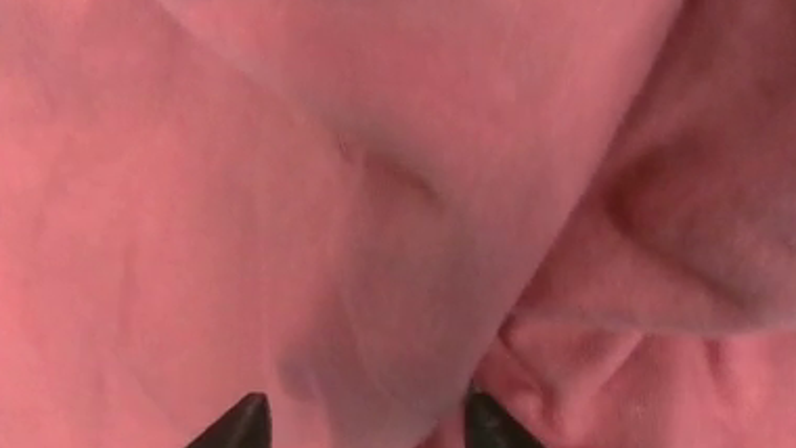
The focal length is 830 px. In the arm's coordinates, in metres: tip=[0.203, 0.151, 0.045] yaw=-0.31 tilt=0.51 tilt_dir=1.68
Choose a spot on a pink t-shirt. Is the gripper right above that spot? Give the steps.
Pink t-shirt: pixel (616, 112)
Where the gripper would land: (366, 408)
Error right in the picture ≈ 0.036 m
Error up in the picture ≈ 0.060 m
Picture right, in the arm's axes = (cos(yaw), sin(yaw)) = (cos(-0.31), sin(-0.31)) = (0.952, -0.305)
Picture up, in the arm's axes = (-sin(yaw), cos(yaw)) = (0.305, 0.952)
Move = error right · picture right + error up · picture up = 0.036 · (0.952, -0.305) + 0.060 · (0.305, 0.952) = (0.053, 0.046) m
Goal = tip + move = (0.203, 0.151) + (0.053, 0.046) = (0.256, 0.197) m
Distance to move = √(0.053² + 0.046²) = 0.070 m
Lined up (within 0.02 m)? 0.070 ≥ 0.02, so no
